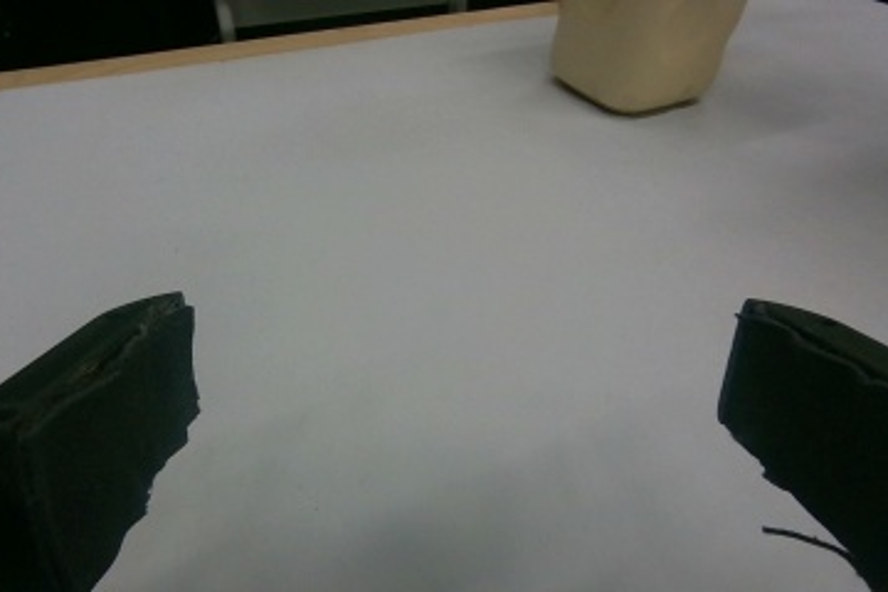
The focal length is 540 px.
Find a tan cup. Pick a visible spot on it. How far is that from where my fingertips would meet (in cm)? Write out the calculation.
Where the fingertips would meet: pixel (452, 331), depth ≈ 11.4 cm
Tan cup: pixel (637, 48), depth ≈ 29.3 cm
Ahead = object depth − fingertip depth = 29.3 − 11.4 = 17.9 cm
Right of the fingertips ≈ 11.7 cm
Down from the fingertips ≈ -14.4 cm
Distance = √(ahead² + right² + down²) = √(17.9² + 11.7² + (-14.4)²) = 25.8 cm
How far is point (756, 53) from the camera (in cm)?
40.4
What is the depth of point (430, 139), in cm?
29.8
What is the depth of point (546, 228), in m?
0.24
